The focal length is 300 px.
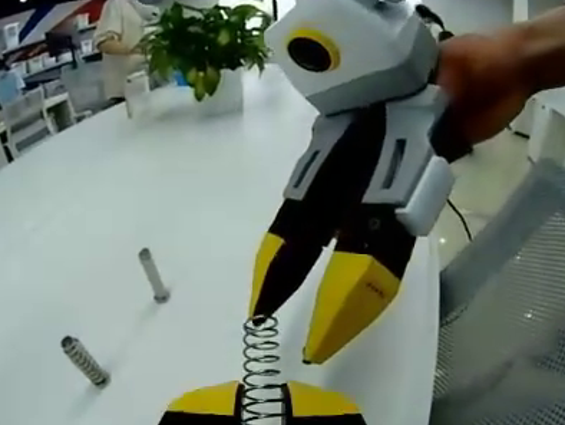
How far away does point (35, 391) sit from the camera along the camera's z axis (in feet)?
0.54

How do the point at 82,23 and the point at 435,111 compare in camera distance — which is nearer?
the point at 435,111

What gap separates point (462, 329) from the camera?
240 mm

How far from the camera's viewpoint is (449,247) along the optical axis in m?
1.50

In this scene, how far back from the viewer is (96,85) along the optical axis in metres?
2.09

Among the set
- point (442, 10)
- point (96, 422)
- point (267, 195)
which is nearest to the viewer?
point (96, 422)

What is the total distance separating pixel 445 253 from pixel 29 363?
5.613 feet

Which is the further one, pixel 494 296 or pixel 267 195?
pixel 267 195

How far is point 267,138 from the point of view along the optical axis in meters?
0.60

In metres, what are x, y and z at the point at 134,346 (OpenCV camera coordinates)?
(-0.127, 0.113, 0.219)

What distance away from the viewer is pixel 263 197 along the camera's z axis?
1.350 ft

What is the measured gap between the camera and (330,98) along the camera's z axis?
0.16 meters

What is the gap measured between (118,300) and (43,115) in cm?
301.1

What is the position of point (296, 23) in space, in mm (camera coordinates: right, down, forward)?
(7, -88, 121)

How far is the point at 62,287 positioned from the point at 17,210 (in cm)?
33.3

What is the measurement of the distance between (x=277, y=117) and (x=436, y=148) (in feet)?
2.16

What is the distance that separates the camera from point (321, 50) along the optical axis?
0.13 metres

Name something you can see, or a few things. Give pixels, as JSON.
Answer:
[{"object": "coiled wire spring", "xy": [263, 346]}]
